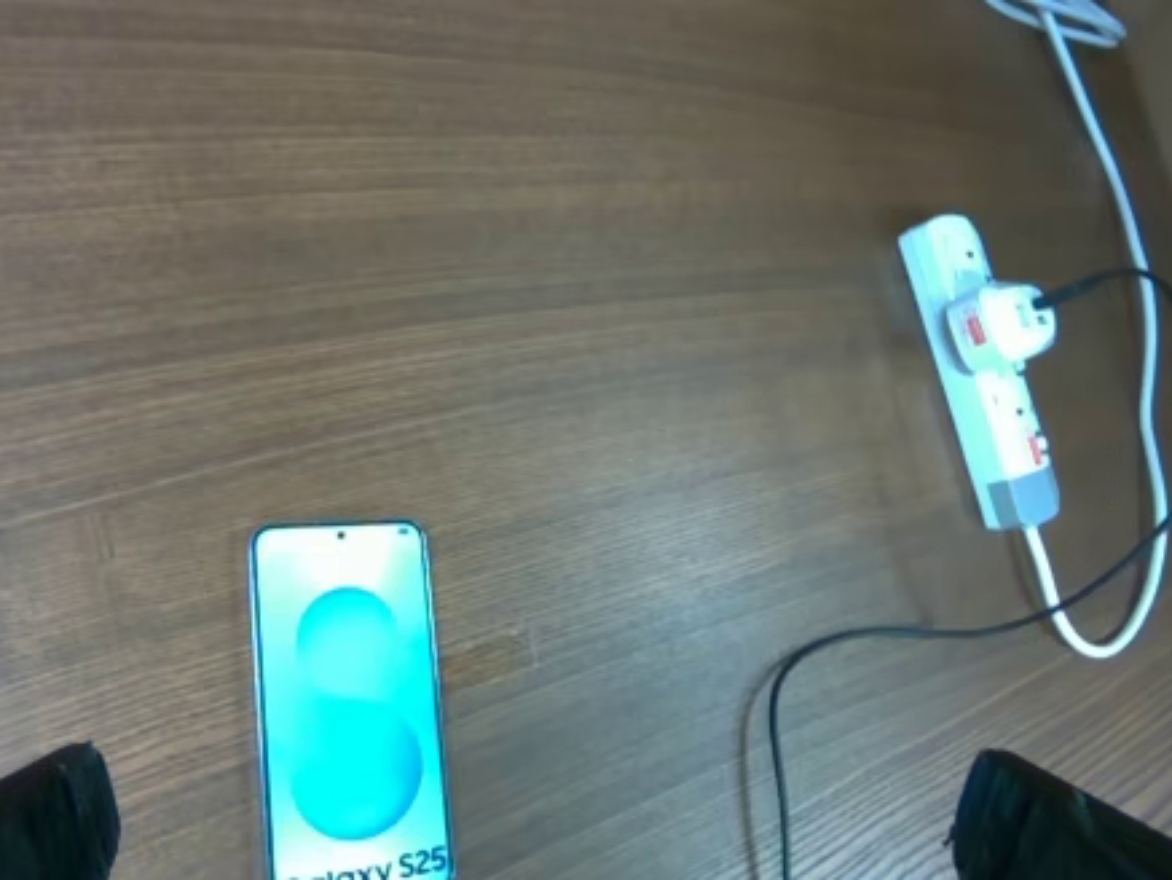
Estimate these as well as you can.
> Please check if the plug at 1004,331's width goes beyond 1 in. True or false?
true
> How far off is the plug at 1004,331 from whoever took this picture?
Estimated at 20.2 in.
